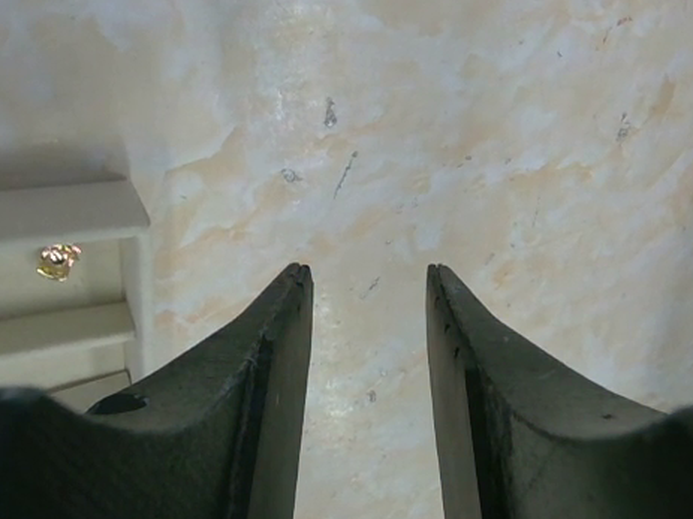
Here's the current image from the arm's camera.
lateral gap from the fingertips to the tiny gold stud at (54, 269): left: 0.093 metres
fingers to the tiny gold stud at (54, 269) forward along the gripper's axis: 0.025 metres
